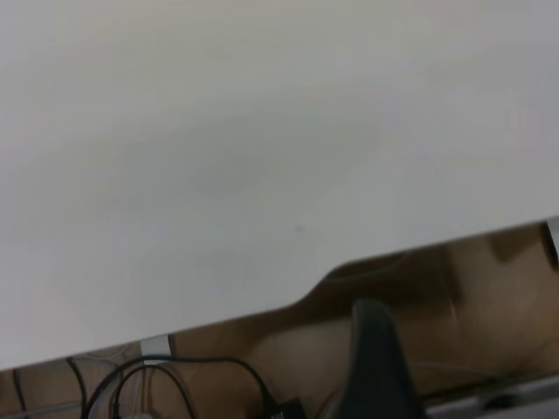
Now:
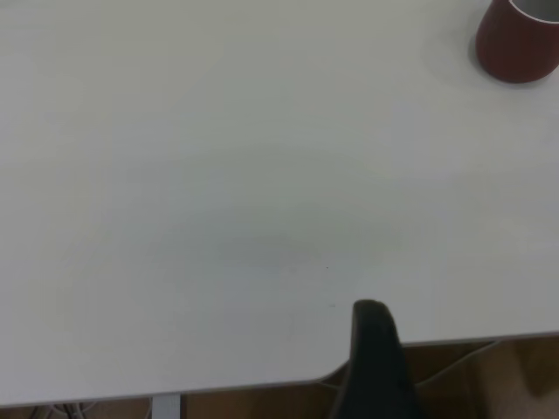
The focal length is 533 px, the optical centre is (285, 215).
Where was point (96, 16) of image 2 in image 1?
out of view
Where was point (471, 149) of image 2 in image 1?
[426, 37]
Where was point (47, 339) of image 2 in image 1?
[1, 304]
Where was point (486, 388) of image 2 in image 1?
[454, 259]
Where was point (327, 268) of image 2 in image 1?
[286, 190]
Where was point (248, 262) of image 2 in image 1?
[202, 194]
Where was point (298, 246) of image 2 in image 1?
[252, 170]
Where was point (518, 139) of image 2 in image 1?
[475, 18]
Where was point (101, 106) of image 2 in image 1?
[5, 35]
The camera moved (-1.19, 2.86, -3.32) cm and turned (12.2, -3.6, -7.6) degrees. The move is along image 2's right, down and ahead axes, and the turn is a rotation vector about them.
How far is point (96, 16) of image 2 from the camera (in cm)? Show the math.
In image 1: out of view, so can't triangulate
Estimated depth ~ 59.6 cm
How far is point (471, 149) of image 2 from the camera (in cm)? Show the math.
In image 1: (426, 37)
Lens distortion: small
Corrected for the turn = (426, 37) rotated by (-12.2, 3.6, 7.6) degrees = (470, 176)
Shift in y = 176 - 149 = 27 px
Pixels from centre = 176 - 215 = -39 px
Depth = (focal length * move down - pixels from centre * move ahead) / shift = (533 * 2.86 - (-39) * (-3.32)) / 27 = (1524.38 - 129.48) / 27 = 1394.9 / 27 = 51.7 cm
